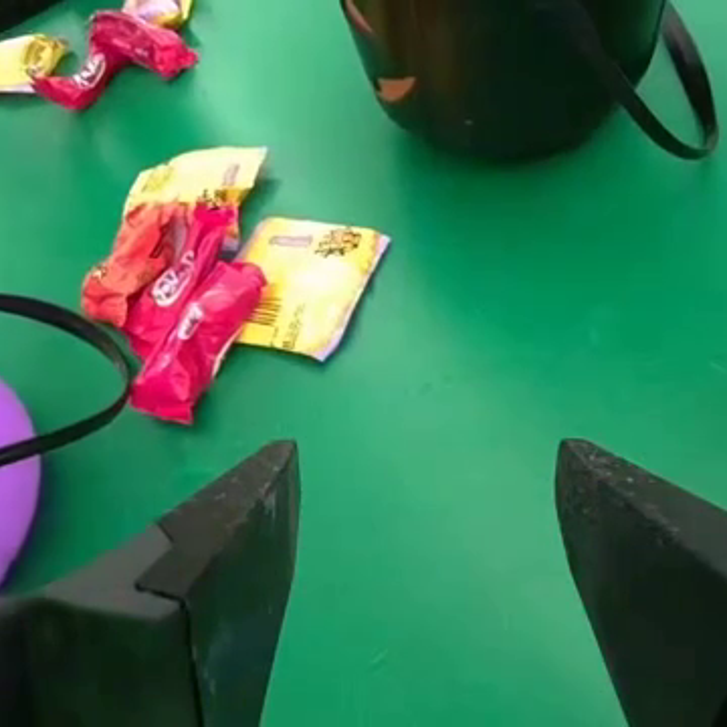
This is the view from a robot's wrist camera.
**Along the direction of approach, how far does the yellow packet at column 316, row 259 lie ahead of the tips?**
0.232 m

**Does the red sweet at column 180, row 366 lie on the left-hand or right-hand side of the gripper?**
left

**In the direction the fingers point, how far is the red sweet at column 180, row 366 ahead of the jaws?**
0.184 m

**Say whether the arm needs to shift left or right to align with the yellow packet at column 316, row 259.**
left

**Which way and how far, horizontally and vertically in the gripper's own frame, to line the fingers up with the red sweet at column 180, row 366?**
0.097 m to the left, then 0.053 m down

